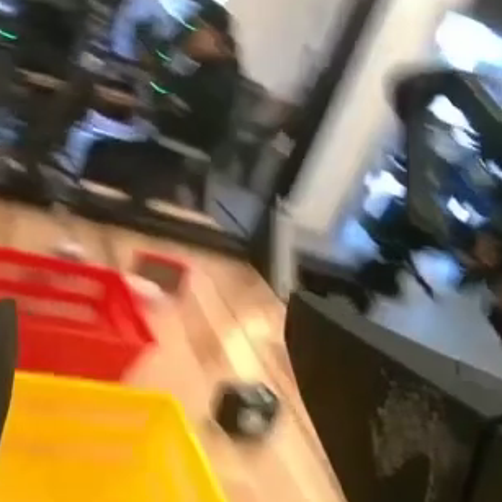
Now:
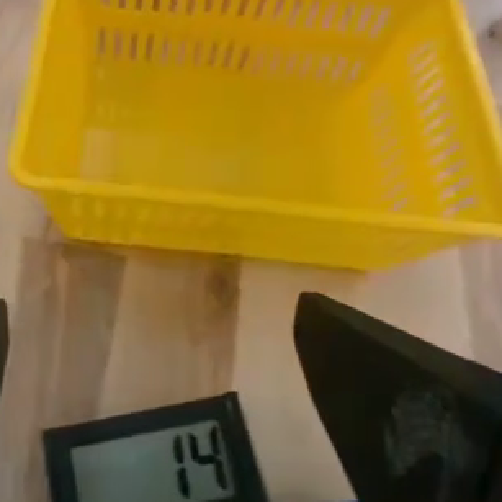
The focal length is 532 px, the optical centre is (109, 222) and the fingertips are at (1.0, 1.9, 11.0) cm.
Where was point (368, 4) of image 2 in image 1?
[132, 410]
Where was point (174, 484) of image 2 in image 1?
out of view
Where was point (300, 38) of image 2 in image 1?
[92, 433]
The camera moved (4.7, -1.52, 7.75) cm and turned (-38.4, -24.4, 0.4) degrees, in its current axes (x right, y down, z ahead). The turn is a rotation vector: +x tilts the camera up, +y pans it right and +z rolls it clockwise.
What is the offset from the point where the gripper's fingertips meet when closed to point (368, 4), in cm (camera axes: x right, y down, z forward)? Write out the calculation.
Same point in image 1: (132, 410)
Lens distortion: small, but there's too little parallax to triangulate reliably
Estimated depth ≈ 20.8 cm
Right of the camera = (x − centre x) × depth / focal length = (368 − 109) × 20.8 / 532 = 10.1 cm
Down from the camera = (y − centre y) × depth / focal length = (4 − 222) × 20.8 / 532 = -8.5 cm
Offset = (right, down, depth) − fingertips = (10.1, -8.5, 20.8) − (1.0, 1.9, 11.0) = (9.1, -10.4, 9.8) cm
Between the fingers? no
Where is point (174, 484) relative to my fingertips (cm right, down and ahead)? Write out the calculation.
Same point in image 1: out of view, so can't triangulate
Estimated depth ≈ 15.9 cm
Right of the camera = (x − centre x) × depth / focal length = (174 − 109) × 15.9 / 532 = 1.9 cm
Down from the camera = (y − centre y) × depth / focal length = (484 − 222) × 15.9 / 532 = 7.8 cm
Offset = (right, down, depth) − fingertips = (1.9, 7.8, 15.9) − (1.0, 1.9, 11.0) = (0.9, 5.9, 4.9) cm
Between the fingers? no
